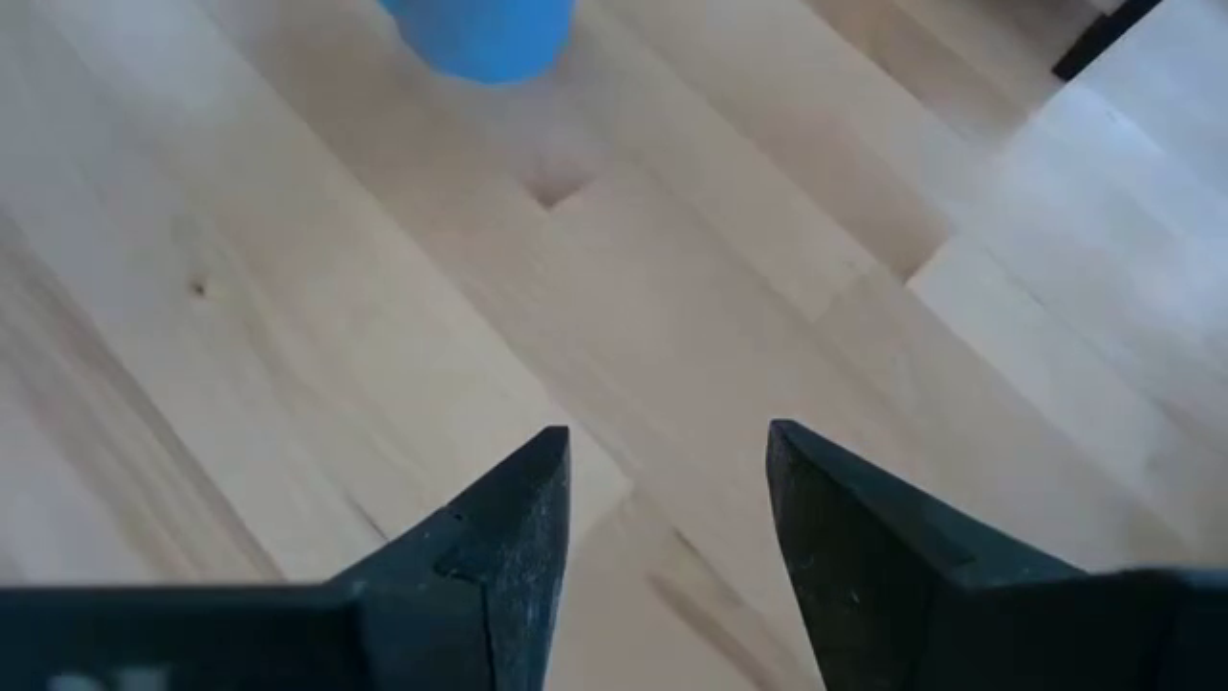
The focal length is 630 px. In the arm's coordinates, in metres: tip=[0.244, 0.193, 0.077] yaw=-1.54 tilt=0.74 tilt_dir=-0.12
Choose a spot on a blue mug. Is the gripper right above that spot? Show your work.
Blue mug: at (492, 41)
Going straight down, the gripper lands at: (606, 511)
Error right in the image ≈ -0.047 m
Error up in the image ≈ 0.174 m
Image right, in the arm's axes = (cos(yaw), sin(yaw)) = (cos(-1.54), sin(-1.54)) = (0.031, -1.000)
Image up, in the arm's axes = (-sin(yaw), cos(yaw)) = (1.000, 0.031)
Move = error right · image right + error up · image up = -0.047 · (0.031, -1.000) + 0.174 · (1.000, 0.031) = (0.173, 0.052) m
New position = tip + move = (0.244, 0.193) + (0.173, 0.052) = (0.417, 0.245) m
Distance to move = √(0.173² + 0.052²) = 0.181 m
Lined up (within 0.02 m)? 0.181 ≥ 0.02, so no
